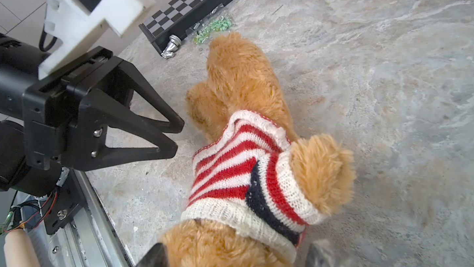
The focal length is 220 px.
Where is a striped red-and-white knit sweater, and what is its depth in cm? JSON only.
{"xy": [247, 194], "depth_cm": 15.6}
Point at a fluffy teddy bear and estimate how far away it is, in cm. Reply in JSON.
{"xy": [273, 182], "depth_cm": 14.8}
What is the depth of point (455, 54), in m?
0.278
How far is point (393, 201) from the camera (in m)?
0.224
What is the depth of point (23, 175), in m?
0.356
